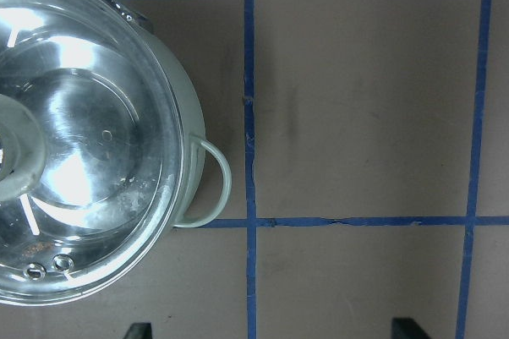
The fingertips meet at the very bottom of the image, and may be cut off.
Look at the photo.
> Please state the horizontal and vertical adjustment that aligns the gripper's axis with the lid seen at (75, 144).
Left by 16.0 centimeters, up by 7.6 centimeters.
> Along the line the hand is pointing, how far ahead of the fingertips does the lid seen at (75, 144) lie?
Around 19.6 centimeters.
